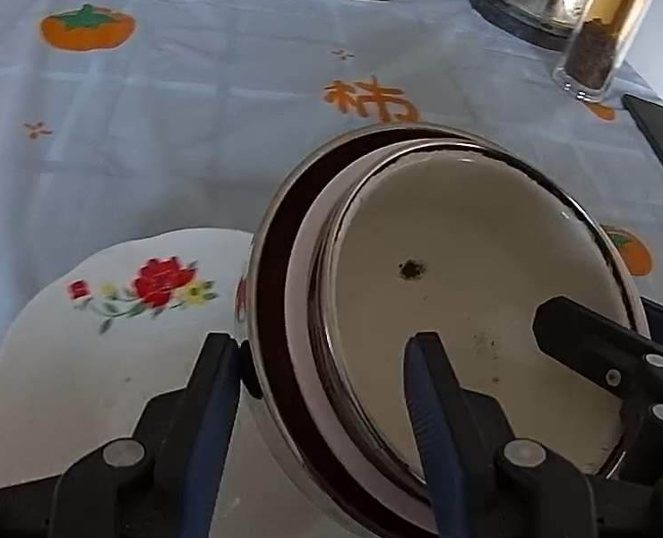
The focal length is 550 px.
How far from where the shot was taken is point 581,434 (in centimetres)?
14.3

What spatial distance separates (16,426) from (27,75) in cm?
30.3

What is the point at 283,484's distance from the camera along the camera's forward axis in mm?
204

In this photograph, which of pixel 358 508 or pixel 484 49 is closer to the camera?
pixel 358 508

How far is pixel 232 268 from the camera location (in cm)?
24.1

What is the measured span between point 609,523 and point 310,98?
0.38 meters

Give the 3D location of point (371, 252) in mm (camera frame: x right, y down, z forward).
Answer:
(12, -5, 170)

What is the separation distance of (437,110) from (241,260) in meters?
0.26

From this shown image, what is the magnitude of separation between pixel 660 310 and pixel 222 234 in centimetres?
18.0

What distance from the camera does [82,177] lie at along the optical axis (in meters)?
0.30

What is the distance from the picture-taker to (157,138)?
1.117 feet

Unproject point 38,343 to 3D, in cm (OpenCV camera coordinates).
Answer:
(-11.1, 3.1, 18.8)

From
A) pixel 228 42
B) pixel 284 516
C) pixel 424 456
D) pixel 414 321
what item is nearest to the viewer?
pixel 424 456

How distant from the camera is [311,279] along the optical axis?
0.12 metres

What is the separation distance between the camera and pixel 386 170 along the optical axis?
0.15 metres

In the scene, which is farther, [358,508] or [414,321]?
[414,321]

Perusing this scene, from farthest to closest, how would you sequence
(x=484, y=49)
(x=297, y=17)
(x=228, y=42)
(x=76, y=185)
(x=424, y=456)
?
(x=484, y=49)
(x=297, y=17)
(x=228, y=42)
(x=76, y=185)
(x=424, y=456)

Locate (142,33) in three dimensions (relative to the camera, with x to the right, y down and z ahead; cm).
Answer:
(-16.5, -20.1, 42.6)

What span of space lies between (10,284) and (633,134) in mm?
571

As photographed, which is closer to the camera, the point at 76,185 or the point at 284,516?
the point at 284,516

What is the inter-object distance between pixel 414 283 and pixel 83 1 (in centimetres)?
45.9

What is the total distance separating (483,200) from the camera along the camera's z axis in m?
0.17

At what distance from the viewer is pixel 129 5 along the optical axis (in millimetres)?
455
